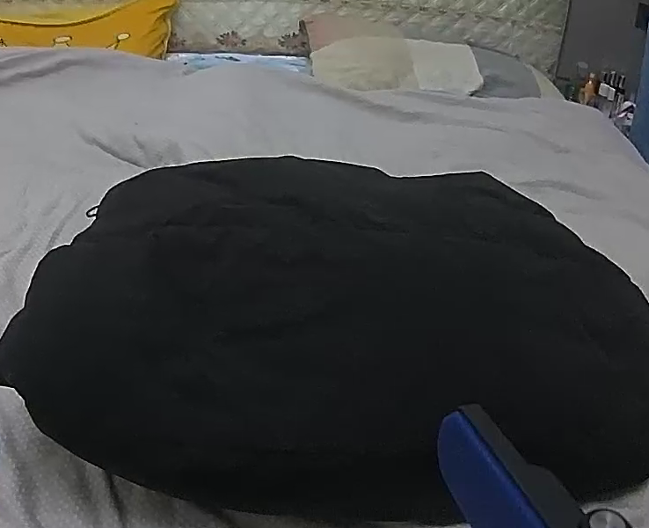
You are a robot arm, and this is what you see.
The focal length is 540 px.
- What's the distance to the spot at pixel (355, 182) from the camera position? Round it.
- Approx. 47 cm
- Looking at this photo, what's the depth of the spot at pixel (614, 34)? Round it.
- Approx. 144 cm
- Is the spot at pixel (160, 432) or is the spot at pixel (573, 226) the farther one from the camera?
- The spot at pixel (573, 226)
